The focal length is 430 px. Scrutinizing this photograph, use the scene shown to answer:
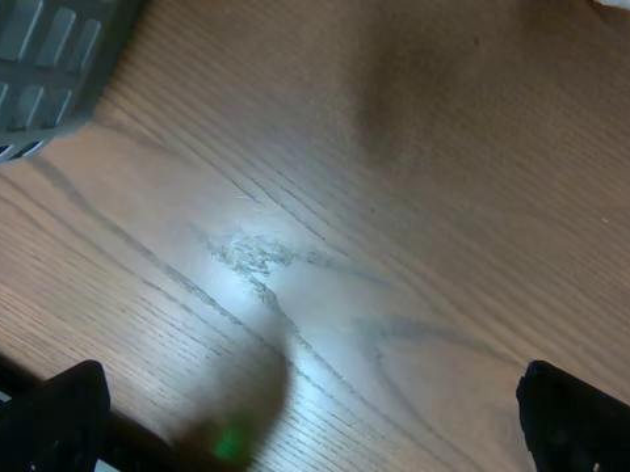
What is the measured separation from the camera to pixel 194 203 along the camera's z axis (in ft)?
0.865

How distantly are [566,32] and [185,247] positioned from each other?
0.247 meters

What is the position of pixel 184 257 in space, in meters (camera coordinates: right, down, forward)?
(-0.084, 0.014, 0.272)

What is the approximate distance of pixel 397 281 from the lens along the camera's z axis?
10.32 inches

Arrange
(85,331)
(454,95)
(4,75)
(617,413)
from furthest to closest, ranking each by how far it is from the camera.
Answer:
1. (85,331)
2. (454,95)
3. (4,75)
4. (617,413)

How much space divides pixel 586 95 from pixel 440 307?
0.466 feet

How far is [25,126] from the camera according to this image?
0.188 m

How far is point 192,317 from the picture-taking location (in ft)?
0.924

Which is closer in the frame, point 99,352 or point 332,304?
point 332,304

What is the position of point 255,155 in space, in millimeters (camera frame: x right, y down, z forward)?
(-36, -48, 253)

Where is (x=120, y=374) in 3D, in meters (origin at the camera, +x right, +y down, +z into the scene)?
(-0.138, 0.098, 0.298)

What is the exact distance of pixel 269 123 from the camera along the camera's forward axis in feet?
0.814

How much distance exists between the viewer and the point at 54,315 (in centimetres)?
29.3

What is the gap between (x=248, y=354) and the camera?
0.284m

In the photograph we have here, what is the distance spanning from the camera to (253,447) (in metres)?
0.300

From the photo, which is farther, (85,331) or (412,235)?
(85,331)

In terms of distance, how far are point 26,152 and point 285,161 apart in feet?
0.433

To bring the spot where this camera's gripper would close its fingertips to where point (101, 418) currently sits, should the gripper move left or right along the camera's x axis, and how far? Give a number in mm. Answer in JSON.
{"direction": "left", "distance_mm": 45}

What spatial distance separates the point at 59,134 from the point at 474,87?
22.4 centimetres

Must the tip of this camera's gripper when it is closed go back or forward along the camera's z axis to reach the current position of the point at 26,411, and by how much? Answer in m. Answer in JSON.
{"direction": "back", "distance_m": 0.025}

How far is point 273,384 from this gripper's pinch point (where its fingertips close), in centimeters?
20.5

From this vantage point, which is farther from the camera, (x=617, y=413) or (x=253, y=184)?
(x=253, y=184)

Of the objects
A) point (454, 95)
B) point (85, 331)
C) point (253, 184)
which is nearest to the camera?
point (454, 95)

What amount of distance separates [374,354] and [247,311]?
8.7 centimetres

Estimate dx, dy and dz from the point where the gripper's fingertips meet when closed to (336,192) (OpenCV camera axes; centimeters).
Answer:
(1.5, -6.0, 15.8)

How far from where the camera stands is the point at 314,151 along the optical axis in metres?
0.249

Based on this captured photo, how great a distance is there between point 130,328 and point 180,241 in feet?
0.244
